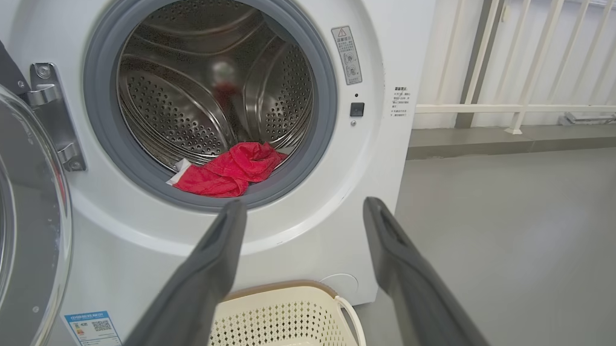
**Question:** Point (491, 289) vs point (157, 249): is the first one farther from the camera?
(A) Yes (B) No
**Answer:** A

**Question:** What distance separates point (125, 21) from the camera?
(A) 13 inches (B) 41 inches (C) 23 inches
**Answer:** A

**Question:** What's the distance from my viewpoint to point (477, 103)?
(A) 29 inches (B) 20 inches (C) 62 inches (D) 43 inches
**Answer:** C

**Question:** Between point (477, 103) and point (491, 289), what's the distance?
(A) 100 inches (B) 47 inches
**Answer:** B

